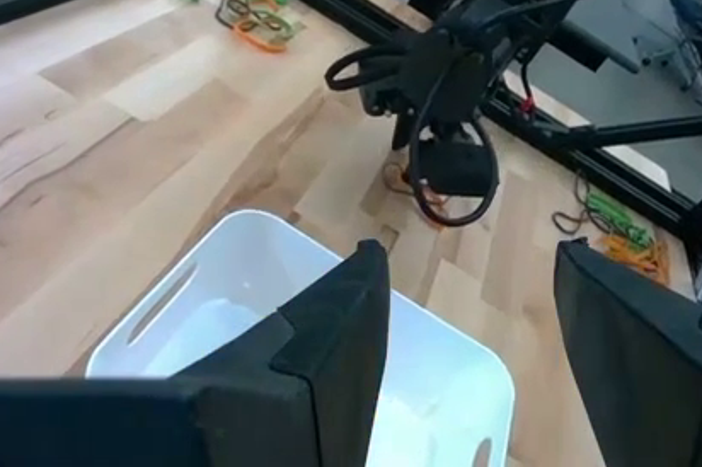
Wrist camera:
gripper advance to level with the white basket at column 254, row 263 (meters): 0.201
the white basket at column 254, row 263 horizontal offset from tool tip (meters; use signs: + is right): -0.115
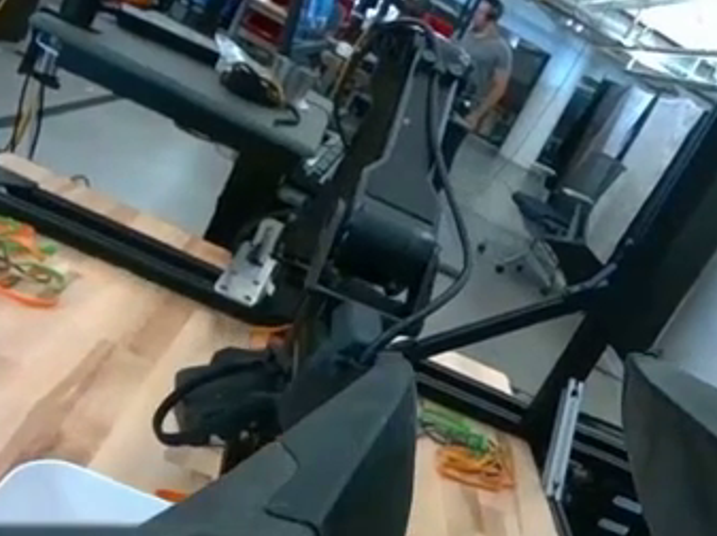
gripper advance to level with the white basket at column 49, row 492 (meters): 0.225
the white basket at column 49, row 492 horizontal offset from tool tip (meters; use signs: + is right): -0.245
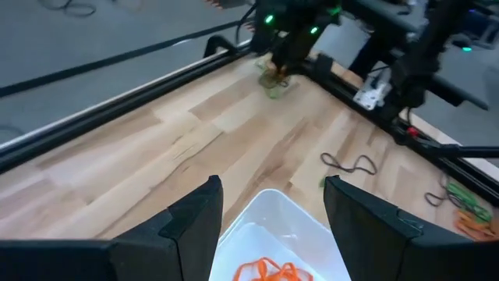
gripper advance to level with the white basket at column 274, row 231 (meters): 0.189
